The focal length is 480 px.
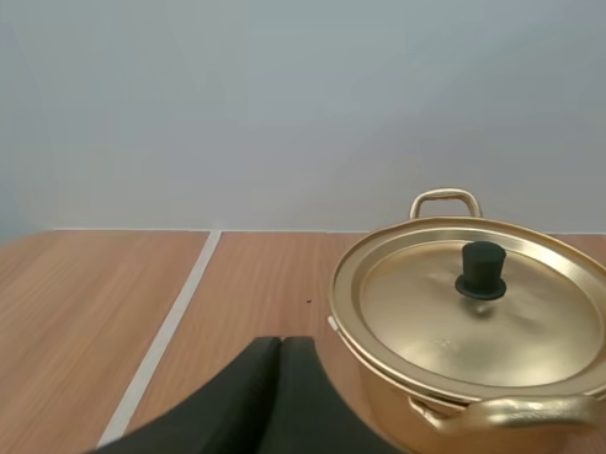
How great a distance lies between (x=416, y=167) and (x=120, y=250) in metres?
0.297

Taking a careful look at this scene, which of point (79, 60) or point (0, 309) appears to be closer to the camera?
point (0, 309)

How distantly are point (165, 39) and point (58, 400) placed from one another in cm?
29.3

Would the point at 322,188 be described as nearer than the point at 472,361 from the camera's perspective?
No

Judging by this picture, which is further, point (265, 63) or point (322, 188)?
point (322, 188)

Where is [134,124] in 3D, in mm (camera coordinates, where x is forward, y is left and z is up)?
(460, 156, 95)

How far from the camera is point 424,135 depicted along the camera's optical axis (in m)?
0.432

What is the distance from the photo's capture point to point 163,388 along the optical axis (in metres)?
0.315

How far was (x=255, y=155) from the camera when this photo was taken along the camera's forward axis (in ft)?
1.510

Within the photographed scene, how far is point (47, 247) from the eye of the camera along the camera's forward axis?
19.28 inches

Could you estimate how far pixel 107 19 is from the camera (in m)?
0.415

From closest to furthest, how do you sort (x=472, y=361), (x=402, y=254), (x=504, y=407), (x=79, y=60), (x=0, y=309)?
(x=504, y=407)
(x=472, y=361)
(x=402, y=254)
(x=0, y=309)
(x=79, y=60)

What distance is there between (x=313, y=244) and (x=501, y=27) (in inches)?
9.90

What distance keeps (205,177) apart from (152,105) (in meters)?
0.081

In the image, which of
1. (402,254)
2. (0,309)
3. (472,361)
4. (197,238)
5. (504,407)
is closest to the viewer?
(504,407)

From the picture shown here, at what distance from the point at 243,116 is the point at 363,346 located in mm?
277

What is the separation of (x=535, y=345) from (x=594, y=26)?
0.289 meters

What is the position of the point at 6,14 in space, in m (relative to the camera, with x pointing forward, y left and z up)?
(0.423, 0.250, 0.180)

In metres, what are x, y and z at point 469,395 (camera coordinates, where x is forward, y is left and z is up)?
(0.200, -0.072, -0.073)

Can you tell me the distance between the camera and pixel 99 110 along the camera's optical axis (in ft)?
1.496

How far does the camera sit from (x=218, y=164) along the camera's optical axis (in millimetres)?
469

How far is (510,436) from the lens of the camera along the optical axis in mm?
213

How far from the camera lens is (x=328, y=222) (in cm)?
48.6
